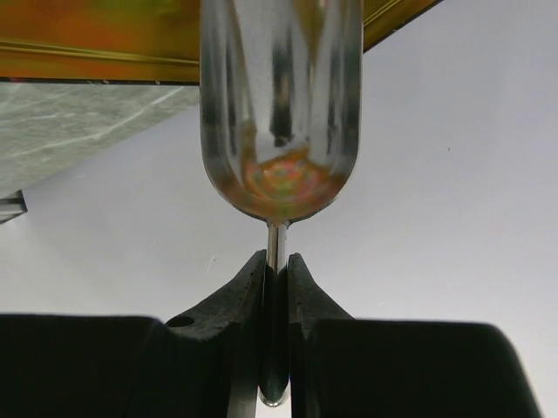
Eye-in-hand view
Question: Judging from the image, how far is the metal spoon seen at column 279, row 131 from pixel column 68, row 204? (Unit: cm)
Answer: 39.8 centimeters.

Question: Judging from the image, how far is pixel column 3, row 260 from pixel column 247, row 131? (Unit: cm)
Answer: 52.8 centimeters.

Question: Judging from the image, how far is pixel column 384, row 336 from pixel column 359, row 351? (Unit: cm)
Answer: 0.3 centimeters.

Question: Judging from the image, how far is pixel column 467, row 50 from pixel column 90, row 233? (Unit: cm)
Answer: 43.8 centimeters.

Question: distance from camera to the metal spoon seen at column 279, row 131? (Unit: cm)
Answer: 11.9 centimeters.

